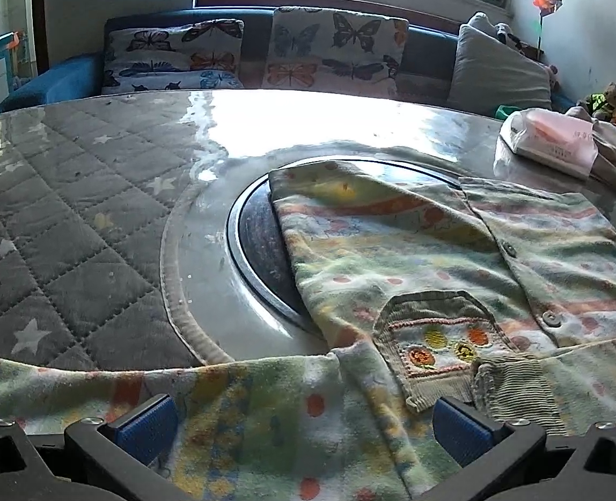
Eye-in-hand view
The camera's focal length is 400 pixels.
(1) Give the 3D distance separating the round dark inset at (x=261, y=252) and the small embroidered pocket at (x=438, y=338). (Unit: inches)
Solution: 4.7 inches
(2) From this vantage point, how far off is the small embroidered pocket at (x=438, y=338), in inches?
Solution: 7.9 inches
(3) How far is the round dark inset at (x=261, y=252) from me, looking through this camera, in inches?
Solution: 9.9 inches
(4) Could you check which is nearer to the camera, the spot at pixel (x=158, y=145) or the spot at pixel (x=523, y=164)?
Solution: The spot at pixel (x=158, y=145)
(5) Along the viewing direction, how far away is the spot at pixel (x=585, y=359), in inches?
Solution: 6.8 inches
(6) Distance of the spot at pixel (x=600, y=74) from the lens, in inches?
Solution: 63.5 inches
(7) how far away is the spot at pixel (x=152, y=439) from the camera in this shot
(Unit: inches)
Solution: 4.1 inches
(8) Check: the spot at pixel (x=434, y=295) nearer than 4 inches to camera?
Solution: No
